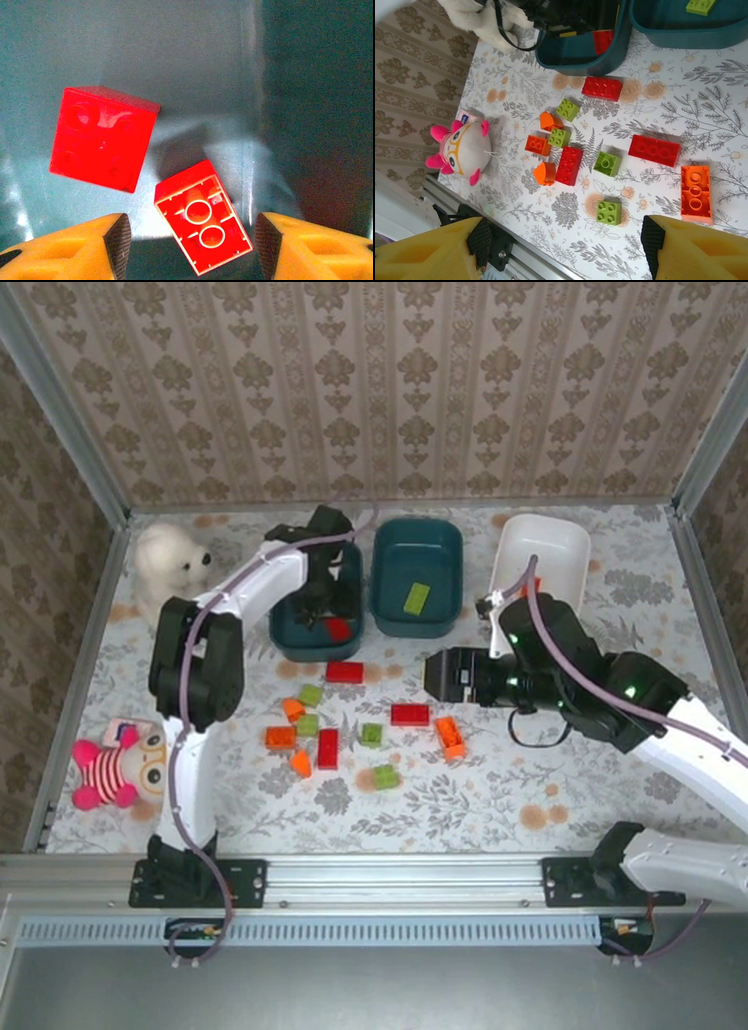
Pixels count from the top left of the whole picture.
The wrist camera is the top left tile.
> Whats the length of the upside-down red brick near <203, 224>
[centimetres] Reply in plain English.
Roughly 5.1 cm.
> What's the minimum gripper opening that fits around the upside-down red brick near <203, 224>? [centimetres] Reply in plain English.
I'd say 3.1 cm.
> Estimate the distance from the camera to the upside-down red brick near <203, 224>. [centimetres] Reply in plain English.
Around 10.8 cm.
